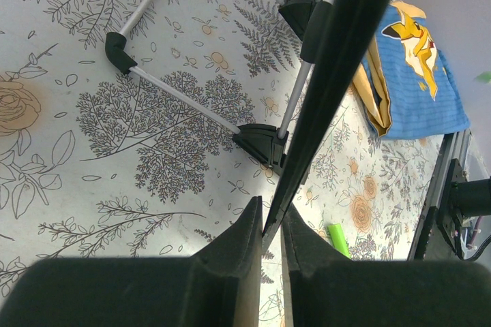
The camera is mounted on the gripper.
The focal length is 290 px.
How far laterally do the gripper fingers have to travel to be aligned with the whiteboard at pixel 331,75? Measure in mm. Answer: Right: 11 millimeters
